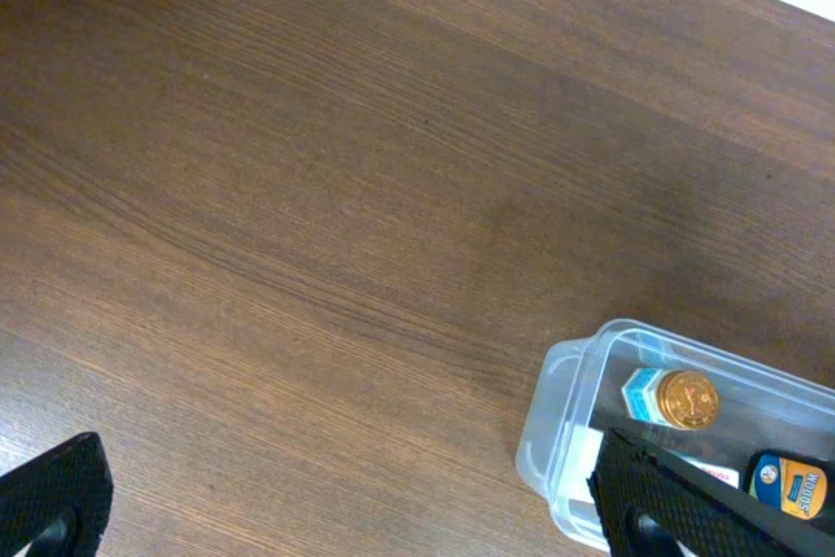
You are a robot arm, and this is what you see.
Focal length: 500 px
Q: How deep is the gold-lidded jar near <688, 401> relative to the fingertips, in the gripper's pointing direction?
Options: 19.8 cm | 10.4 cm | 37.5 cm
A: 19.8 cm
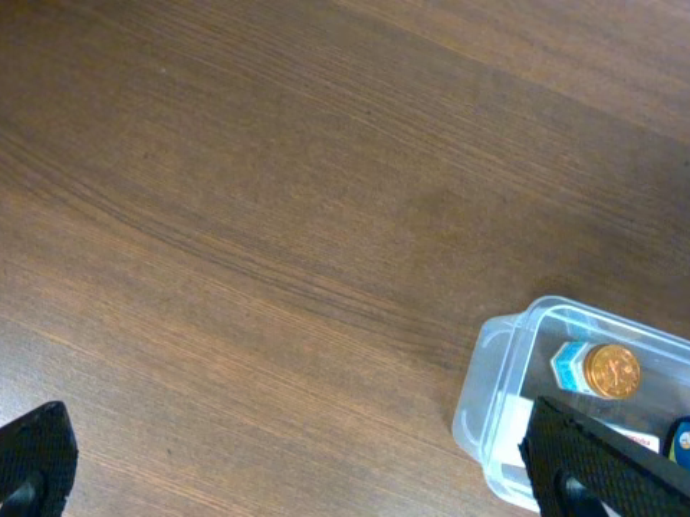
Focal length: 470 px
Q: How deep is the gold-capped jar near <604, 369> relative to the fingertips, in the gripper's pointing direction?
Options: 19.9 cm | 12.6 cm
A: 19.9 cm
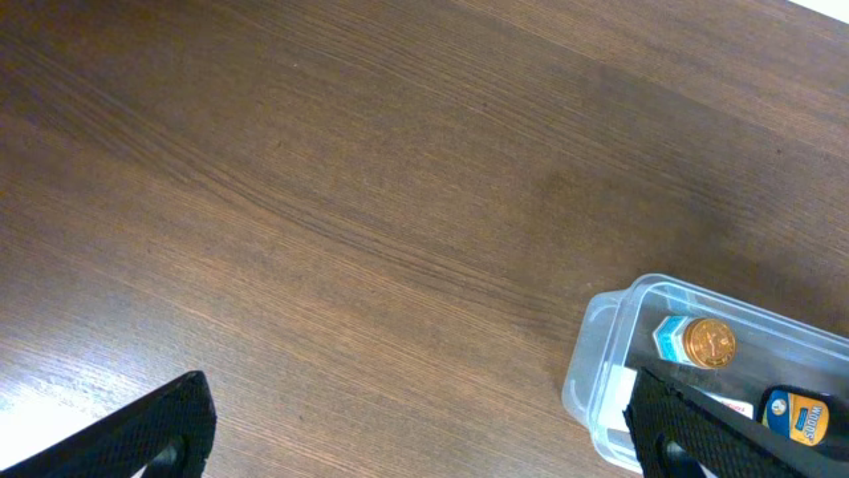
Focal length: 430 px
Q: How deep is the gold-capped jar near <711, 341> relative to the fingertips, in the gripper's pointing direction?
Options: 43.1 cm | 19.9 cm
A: 19.9 cm
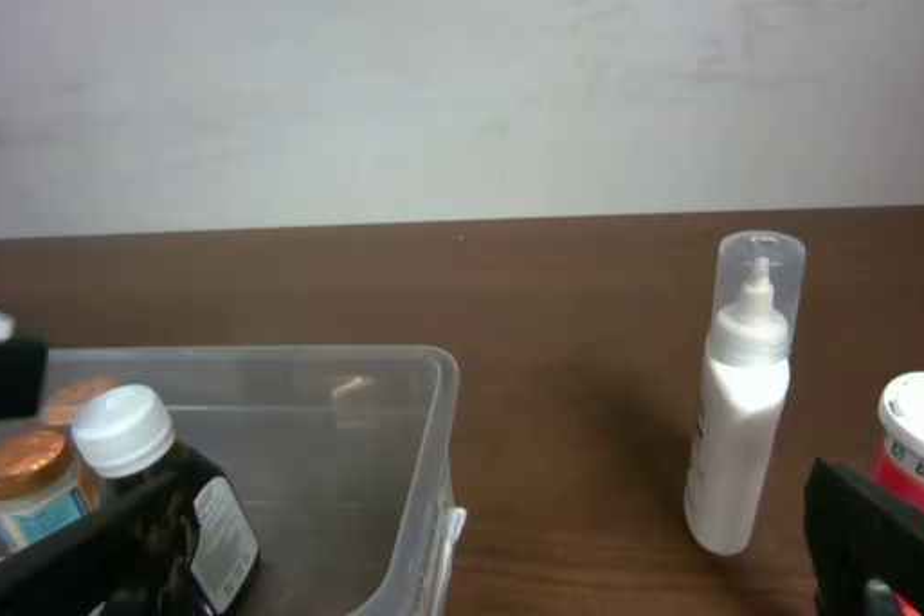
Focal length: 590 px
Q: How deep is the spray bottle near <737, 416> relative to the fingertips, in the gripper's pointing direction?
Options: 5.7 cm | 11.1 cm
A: 11.1 cm
